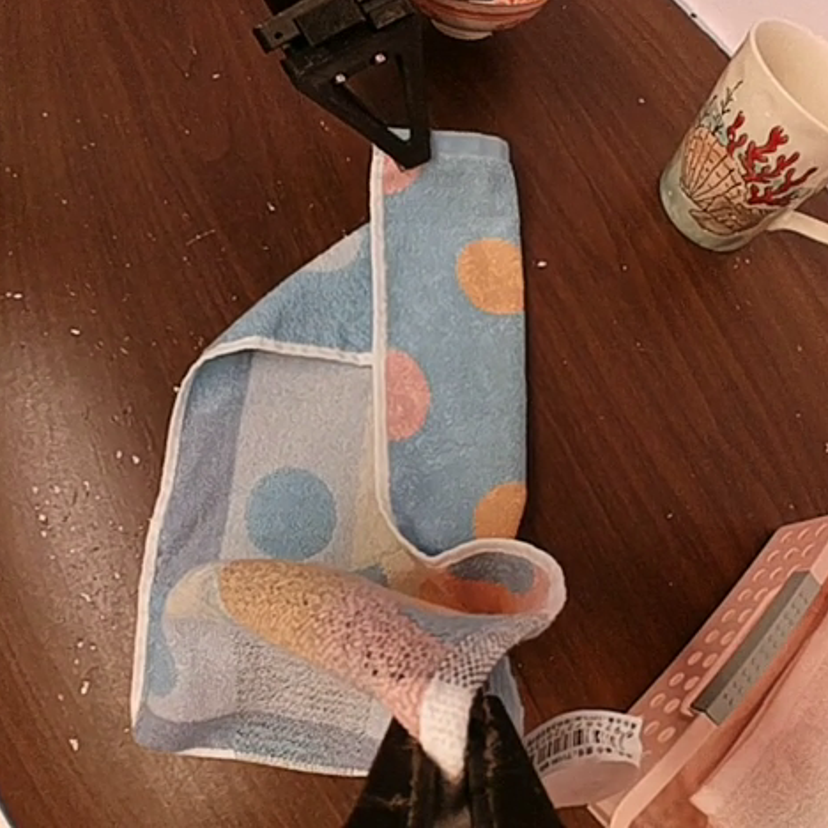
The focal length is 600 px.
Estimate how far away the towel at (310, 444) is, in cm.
29.8
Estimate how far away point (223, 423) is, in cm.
28.5
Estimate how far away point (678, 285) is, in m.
0.35
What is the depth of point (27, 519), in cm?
25.6
